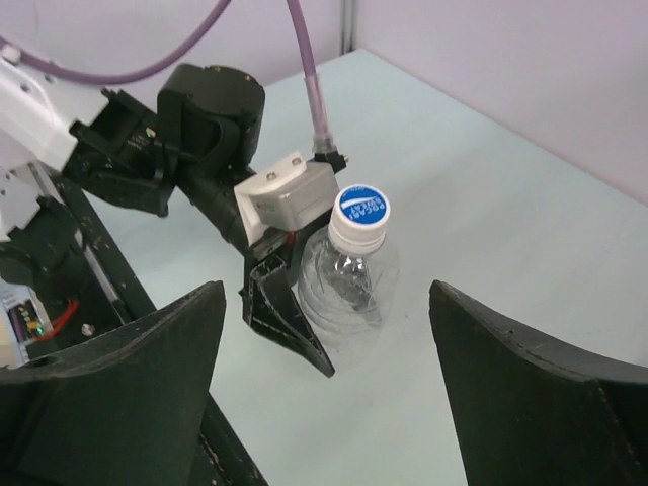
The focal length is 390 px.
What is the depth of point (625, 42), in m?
0.571
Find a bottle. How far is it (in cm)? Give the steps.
Pixel: (347, 282)
Opposite edges: (302, 266), (394, 287)
Size in pixels = √((394 − 302)² + (287 − 266)²) = 94 px
Physical size ≈ 5.7 cm
Distance from the camera = focal length × physical size / size in pixels = 390 × 5.7 / 94 = 23.6 cm
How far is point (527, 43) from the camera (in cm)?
68.0
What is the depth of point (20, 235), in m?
0.409
